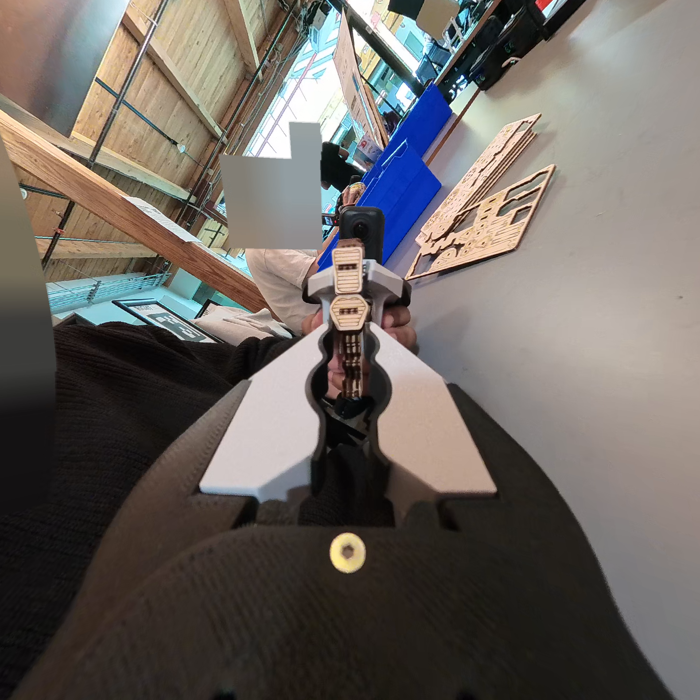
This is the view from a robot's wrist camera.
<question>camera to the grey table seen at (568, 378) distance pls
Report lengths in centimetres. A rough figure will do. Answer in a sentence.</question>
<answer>The distance from the camera to the grey table seen at (568, 378) is 15 cm.</answer>
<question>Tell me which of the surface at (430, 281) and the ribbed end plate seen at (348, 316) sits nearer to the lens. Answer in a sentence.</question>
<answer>In the depth comparison of the surface at (430, 281) and the ribbed end plate seen at (348, 316), the closer one is the ribbed end plate seen at (348, 316).</answer>
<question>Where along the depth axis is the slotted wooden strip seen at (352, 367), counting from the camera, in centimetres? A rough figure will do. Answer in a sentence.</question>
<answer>The distance from the camera to the slotted wooden strip seen at (352, 367) is 15 cm.</answer>
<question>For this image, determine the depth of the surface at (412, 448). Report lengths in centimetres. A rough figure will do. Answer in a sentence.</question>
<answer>From where the picture was taken, the surface at (412, 448) is about 7 cm away.</answer>
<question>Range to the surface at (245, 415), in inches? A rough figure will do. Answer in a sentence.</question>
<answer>The surface at (245, 415) lies at roughly 3 in from the camera.</answer>
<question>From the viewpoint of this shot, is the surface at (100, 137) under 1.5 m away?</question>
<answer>no</answer>
